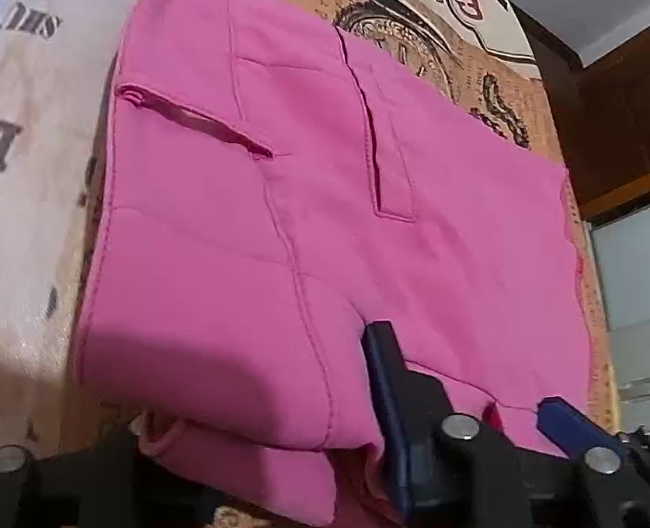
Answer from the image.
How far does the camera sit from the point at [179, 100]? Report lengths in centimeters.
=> The depth is 12.8 cm.
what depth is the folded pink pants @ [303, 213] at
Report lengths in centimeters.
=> The folded pink pants @ [303, 213] sits about 14.0 cm away.
